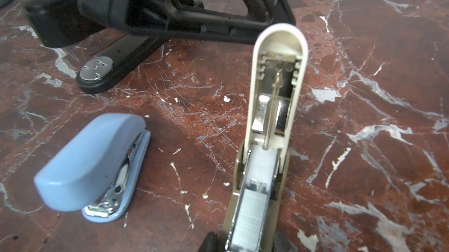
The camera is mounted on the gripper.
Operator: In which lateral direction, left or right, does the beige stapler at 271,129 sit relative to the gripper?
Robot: right
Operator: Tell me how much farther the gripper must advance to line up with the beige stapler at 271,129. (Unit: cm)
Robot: approximately 1.8 centimetres
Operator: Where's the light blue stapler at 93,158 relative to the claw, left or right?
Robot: left
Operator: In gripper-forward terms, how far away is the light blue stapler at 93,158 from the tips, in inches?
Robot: approximately 0.7 inches
